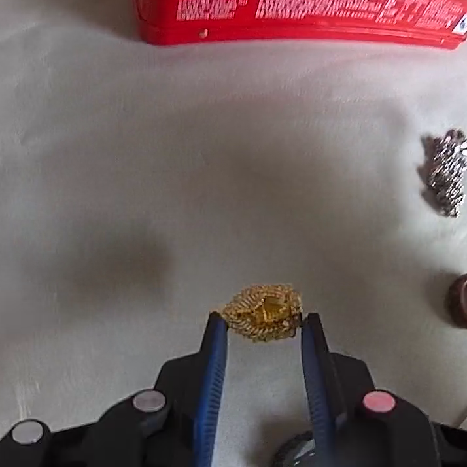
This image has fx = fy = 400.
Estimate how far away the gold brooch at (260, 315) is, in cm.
13.3
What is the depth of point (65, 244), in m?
0.15
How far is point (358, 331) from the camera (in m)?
0.17
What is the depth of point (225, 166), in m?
0.18
